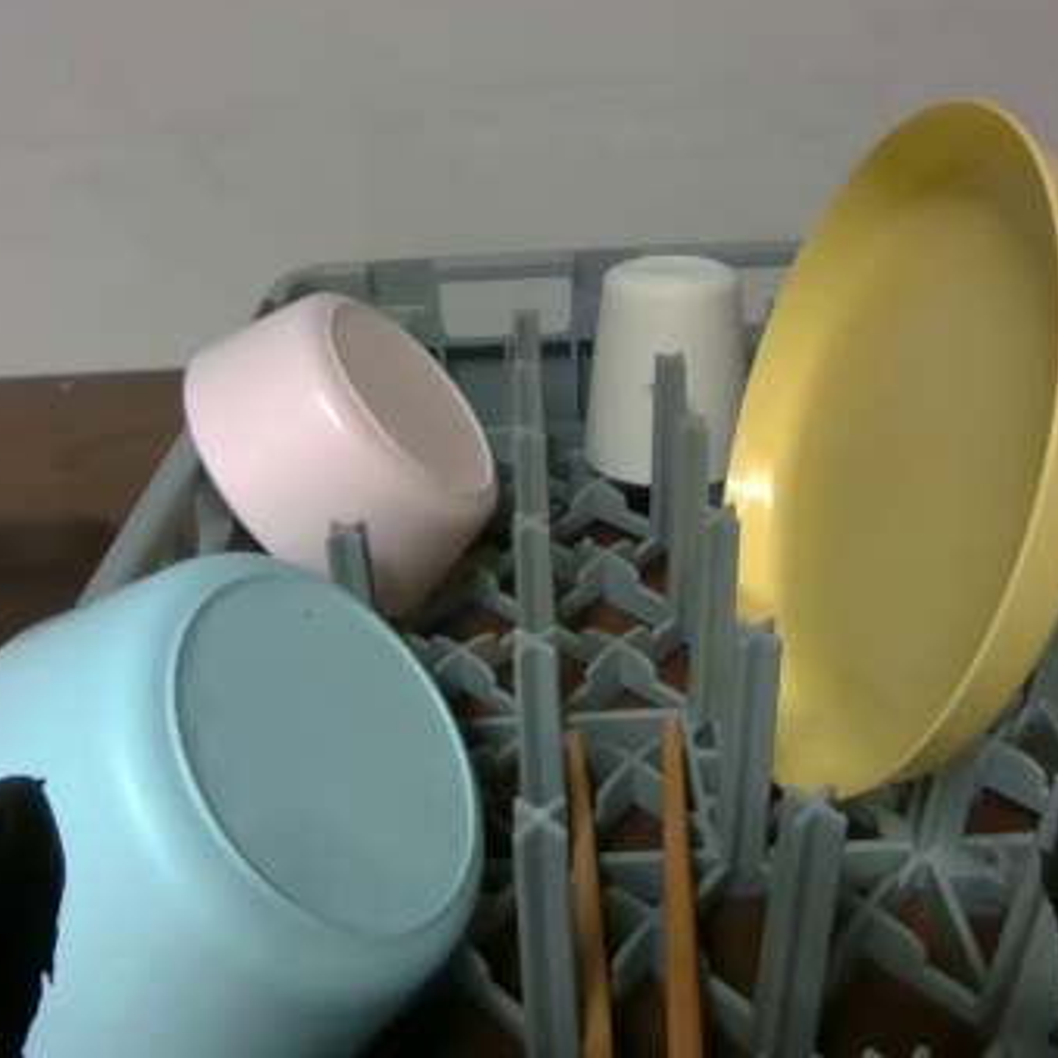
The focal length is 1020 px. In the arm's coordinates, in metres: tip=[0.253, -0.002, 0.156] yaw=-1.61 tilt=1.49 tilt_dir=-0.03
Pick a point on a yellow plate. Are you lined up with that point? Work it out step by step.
Yellow plate: pixel (922, 447)
Where the gripper would land, going straight down: below the image
Gap right in the image ≈ 0.104 m
Gap up in the image ≈ 0.196 m
Image right, in the arm's axes = (cos(yaw), sin(yaw)) = (cos(-1.61), sin(-1.61)) = (-0.039, -0.999)
Image up, in the arm's axes = (-sin(yaw), cos(yaw)) = (0.999, -0.039)
Move = gap right × image right + gap up × image up = 0.104 × (-0.039, -0.999) + 0.196 × (0.999, -0.039) = (0.192, -0.112) m
Target = tip + move = (0.253, -0.002) + (0.192, -0.112) = (0.445, -0.114) m
Distance to move = √(0.192² + (-0.112)²) = 0.222 m
Lined up (within 0.02 m)? 0.222 ≥ 0.02, so no
